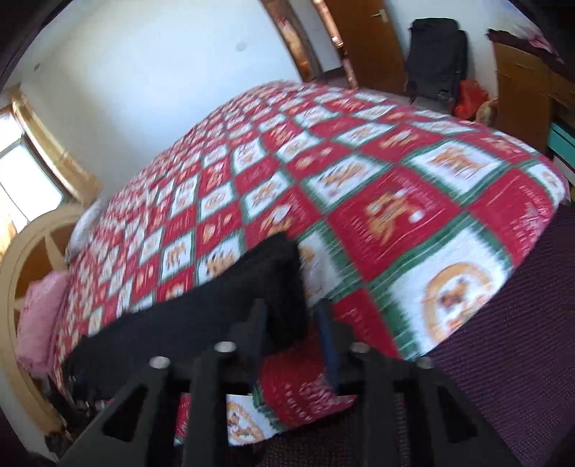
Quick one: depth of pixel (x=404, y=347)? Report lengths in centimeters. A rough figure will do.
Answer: 10 centimeters
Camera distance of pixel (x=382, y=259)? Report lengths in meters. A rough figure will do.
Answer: 0.14 meters
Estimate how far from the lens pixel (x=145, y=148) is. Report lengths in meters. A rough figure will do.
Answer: 1.87 meters
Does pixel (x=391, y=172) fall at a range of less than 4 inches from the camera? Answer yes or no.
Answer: no
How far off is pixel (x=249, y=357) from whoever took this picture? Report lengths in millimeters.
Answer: 75 millimeters
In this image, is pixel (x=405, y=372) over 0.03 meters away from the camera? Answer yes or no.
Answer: yes
